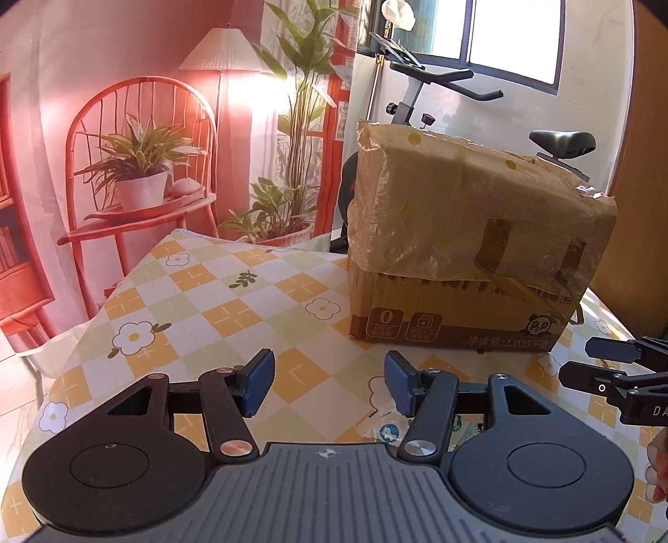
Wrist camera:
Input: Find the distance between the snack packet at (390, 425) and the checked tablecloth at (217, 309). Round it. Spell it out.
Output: twenty-four centimetres
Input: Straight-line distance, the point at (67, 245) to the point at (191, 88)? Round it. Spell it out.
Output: fifty centimetres
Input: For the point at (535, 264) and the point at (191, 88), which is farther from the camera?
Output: the point at (191, 88)
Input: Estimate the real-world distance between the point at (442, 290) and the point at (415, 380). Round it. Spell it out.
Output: twenty-two centimetres
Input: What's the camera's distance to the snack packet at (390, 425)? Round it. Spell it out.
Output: twenty-six centimetres
